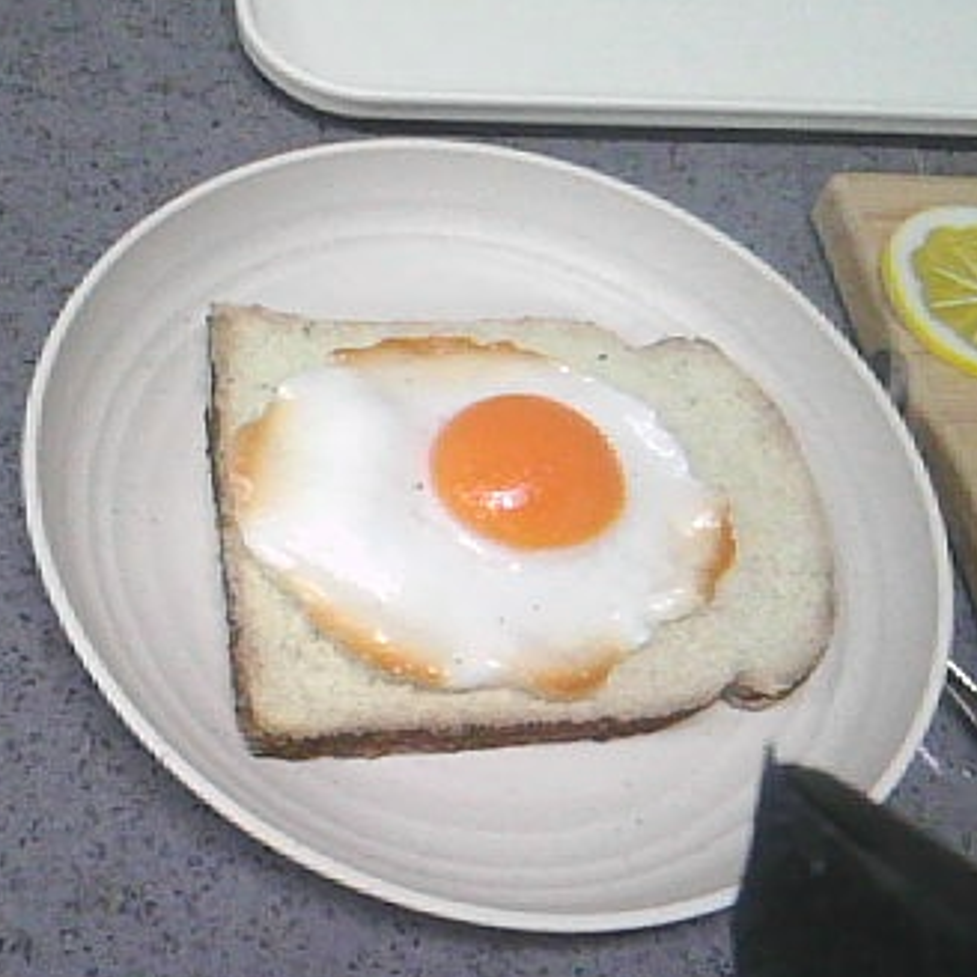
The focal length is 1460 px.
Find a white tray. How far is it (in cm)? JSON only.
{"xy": [805, 4], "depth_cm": 46.7}
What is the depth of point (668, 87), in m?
0.43
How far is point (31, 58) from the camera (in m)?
0.40
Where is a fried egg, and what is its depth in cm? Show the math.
Position in the image: (487, 519)
Edge pixels: (335, 352), (616, 665)
Size in pixels = √((616 − 335)² + (665 − 352)²) = 421 px
Physical size ≈ 9.1 cm
Depth = focal length × physical size / size in pixels = 1460 × 9.1 / 421 = 31.6 cm
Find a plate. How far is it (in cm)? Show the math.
Position in the image: (594, 832)
Edge pixels: (57, 321), (912, 749)
Size in pixels = √((912 − 57)² + (749 − 321)²) = 956 px
Physical size ≈ 19.5 cm
Depth = focal length × physical size / size in pixels = 1460 × 19.5 / 956 = 29.8 cm
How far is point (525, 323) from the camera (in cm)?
34.6
